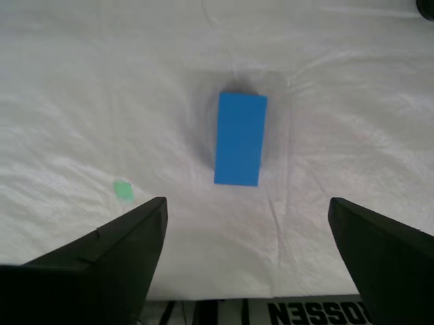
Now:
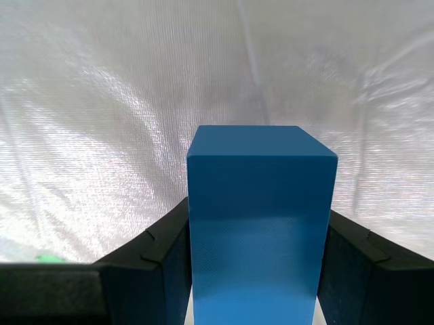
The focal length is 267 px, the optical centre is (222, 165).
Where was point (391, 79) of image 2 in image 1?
[299, 81]
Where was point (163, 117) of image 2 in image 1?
[192, 99]
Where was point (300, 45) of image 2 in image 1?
[256, 66]
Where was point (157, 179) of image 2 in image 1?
[186, 133]
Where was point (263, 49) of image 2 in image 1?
[240, 67]
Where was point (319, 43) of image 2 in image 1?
[265, 65]
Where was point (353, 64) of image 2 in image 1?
[281, 74]
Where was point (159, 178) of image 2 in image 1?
[187, 132]
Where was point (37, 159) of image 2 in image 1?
[124, 122]
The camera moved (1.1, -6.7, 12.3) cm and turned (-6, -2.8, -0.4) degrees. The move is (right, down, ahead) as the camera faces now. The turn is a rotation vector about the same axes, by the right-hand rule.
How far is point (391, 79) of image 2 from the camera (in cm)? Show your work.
Same point in image 1: (299, 81)
Lens distortion: small
With the camera's turn undone = (299, 81) rotated by (6, 2.8, 0.4) degrees = (318, 48)
Disparity in x = 318 - 391 = -73 px
Pixels from centre = 318 - 222 = 96 px
Depth = (focal length * move right - pixels from centre * move ahead) / disparity = (267 * 1.1 - 96 * 12.3) / (-73) = (293.7 - 1180.8) / (-73) = -887.1 / (-73) = 12.2 cm
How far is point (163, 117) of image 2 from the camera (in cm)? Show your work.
Same point in image 1: (192, 99)
Lens distortion: small
With the camera's turn undone = (192, 99) rotated by (6, 2.8, 0.4) degrees = (205, 69)
Disparity in y = 69 - 117 = -48 px
Pixels from centre = 69 - 165 = -96 px
Depth = (focal length * move down - pixels from centre * move ahead) / disparity = (267 * (-6.7) - (-96) * 12.3) / (-48) = (-1788.9 - (-1180.8)) / (-48) = -608.1 / (-48) = 12.7 cm
